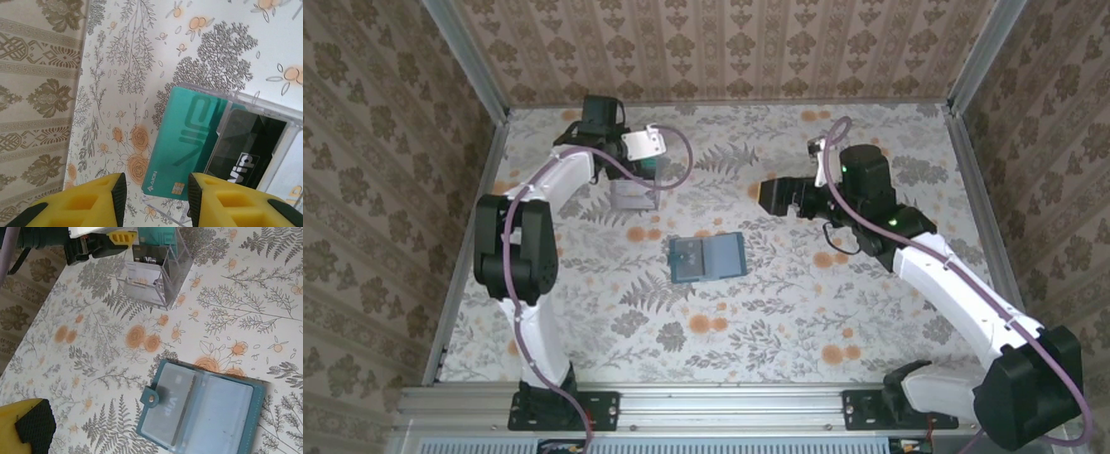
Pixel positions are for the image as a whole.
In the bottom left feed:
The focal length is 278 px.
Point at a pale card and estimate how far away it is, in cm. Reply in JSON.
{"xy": [170, 401], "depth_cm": 35.2}
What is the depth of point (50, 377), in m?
0.528
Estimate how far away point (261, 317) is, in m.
0.348
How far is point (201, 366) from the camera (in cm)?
36.3
